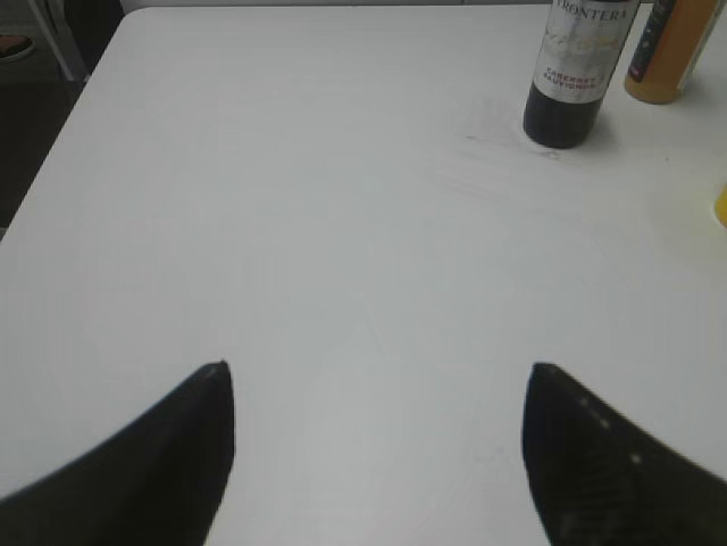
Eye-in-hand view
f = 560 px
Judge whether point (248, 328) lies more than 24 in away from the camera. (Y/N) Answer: N.
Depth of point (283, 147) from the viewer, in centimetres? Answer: 48.9 cm.
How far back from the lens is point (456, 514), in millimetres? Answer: 296 mm.
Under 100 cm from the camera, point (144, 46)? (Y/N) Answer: Y.
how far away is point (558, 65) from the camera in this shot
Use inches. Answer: 16.6 in.
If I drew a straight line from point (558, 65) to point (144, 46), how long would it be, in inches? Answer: 16.7 in.
